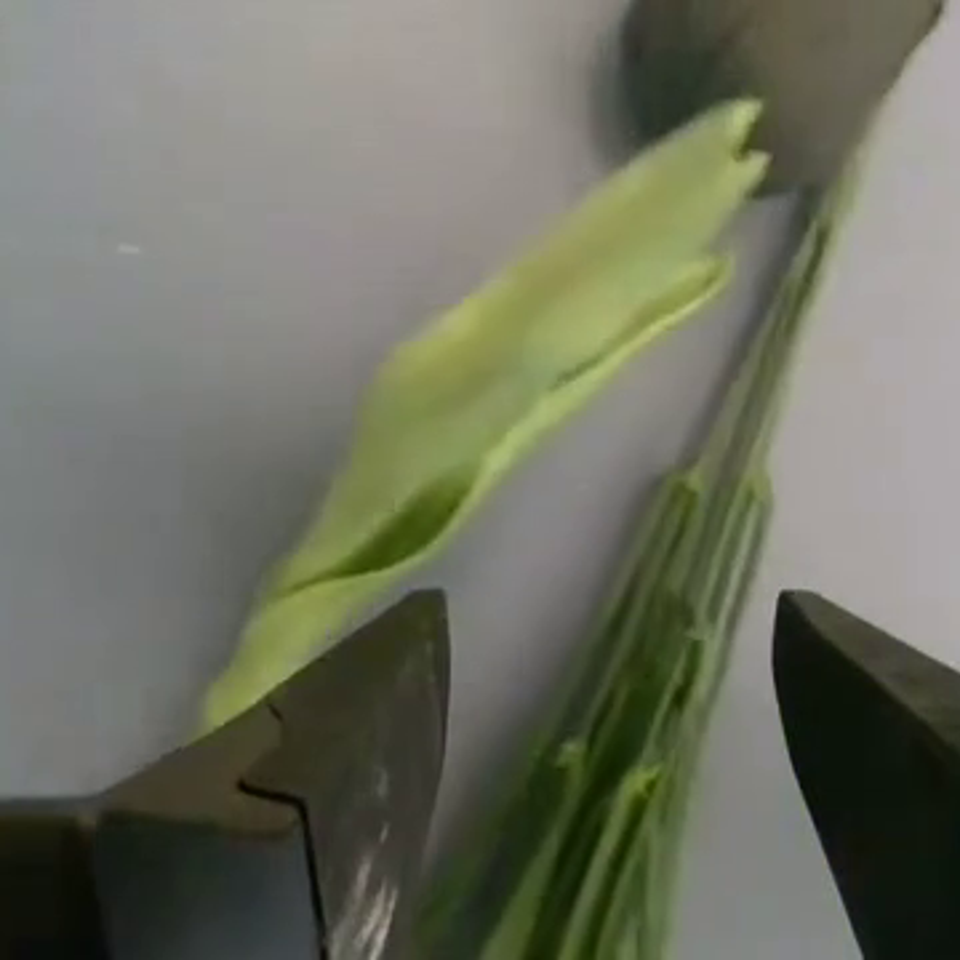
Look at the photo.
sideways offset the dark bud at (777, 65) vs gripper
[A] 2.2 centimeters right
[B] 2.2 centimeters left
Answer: [A] 2.2 centimeters right
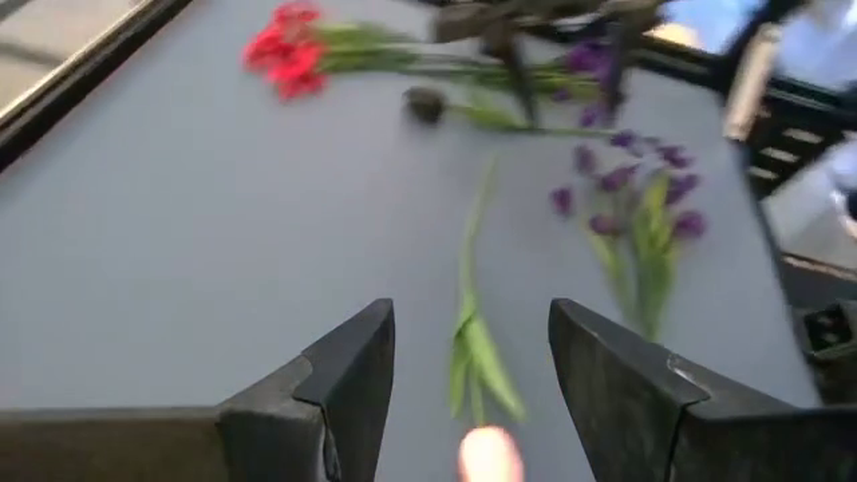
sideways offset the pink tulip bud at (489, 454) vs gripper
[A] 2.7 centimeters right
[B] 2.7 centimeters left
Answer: [A] 2.7 centimeters right
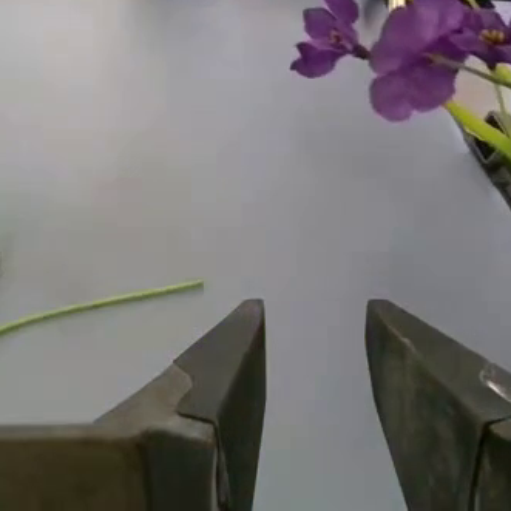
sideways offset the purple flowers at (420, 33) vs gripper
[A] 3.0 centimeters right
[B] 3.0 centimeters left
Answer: [A] 3.0 centimeters right
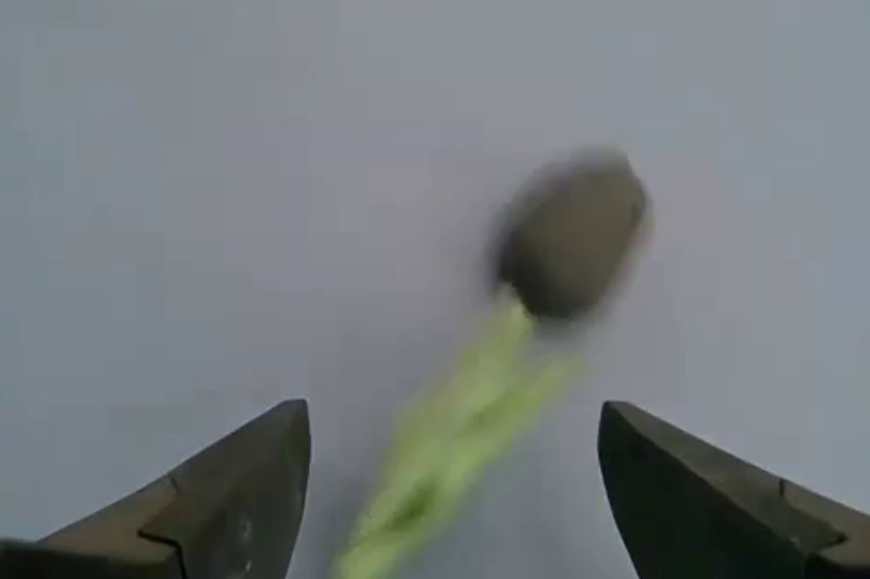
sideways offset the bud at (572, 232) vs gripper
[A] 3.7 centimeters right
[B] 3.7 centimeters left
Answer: [A] 3.7 centimeters right
